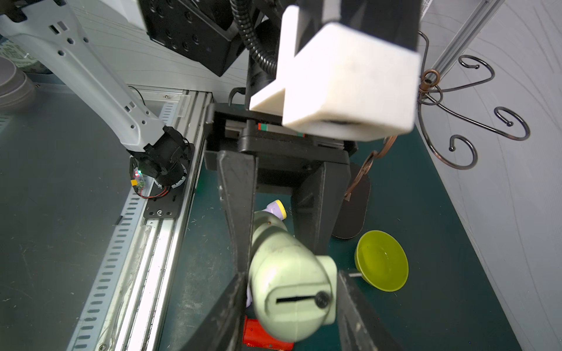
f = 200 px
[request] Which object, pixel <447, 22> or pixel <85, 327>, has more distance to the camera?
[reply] Pixel <447, 22> is deeper.
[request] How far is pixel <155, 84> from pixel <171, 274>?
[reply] ~21.6 inches
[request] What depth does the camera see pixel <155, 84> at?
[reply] 24.9 inches or so.
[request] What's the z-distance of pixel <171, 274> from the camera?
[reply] Looks like 15.5 inches.
